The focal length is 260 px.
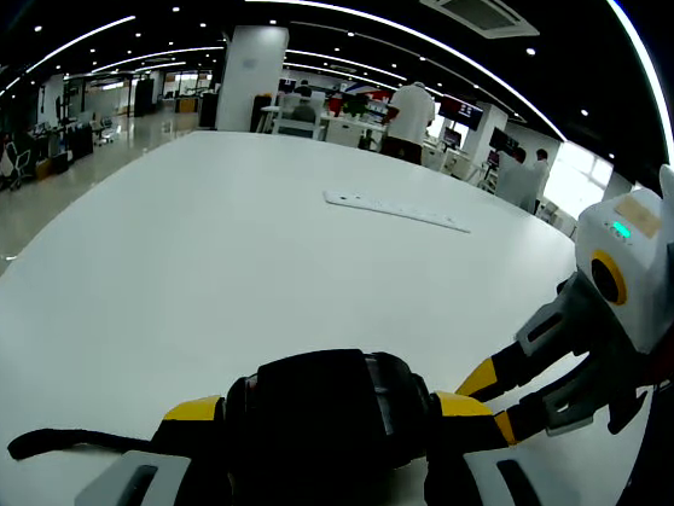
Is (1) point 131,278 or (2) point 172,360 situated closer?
(2) point 172,360

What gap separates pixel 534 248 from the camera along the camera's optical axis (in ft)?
1.535

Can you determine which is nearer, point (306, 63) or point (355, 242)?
point (355, 242)

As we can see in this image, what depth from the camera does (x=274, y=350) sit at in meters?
0.161

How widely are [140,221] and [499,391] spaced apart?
39.5 cm

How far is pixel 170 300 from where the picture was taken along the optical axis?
0.172 metres

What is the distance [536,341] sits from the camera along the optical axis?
121 mm

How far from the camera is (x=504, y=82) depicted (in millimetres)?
3359

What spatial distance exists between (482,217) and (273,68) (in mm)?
4716

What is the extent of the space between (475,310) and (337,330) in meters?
0.156

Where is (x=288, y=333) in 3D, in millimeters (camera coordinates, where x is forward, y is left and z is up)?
(175, 36, -58)

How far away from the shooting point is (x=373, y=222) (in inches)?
13.77

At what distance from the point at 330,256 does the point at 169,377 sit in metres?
0.187

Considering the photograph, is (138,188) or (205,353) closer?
(205,353)

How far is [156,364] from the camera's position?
127 mm

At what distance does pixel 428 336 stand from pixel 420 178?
1.782 ft

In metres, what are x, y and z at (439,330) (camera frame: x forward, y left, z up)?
(0.206, -0.091, -0.067)

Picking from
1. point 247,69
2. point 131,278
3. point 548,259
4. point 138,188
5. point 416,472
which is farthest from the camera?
point 247,69

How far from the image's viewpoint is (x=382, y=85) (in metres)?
5.181

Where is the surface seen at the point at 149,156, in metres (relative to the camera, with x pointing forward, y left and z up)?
(0.455, 0.443, 0.239)

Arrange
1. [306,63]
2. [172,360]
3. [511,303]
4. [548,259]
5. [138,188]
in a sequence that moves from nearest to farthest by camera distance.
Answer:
[172,360] < [511,303] < [138,188] < [548,259] < [306,63]

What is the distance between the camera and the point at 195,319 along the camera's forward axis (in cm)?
16.5

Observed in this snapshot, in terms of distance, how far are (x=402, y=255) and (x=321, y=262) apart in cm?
10.3
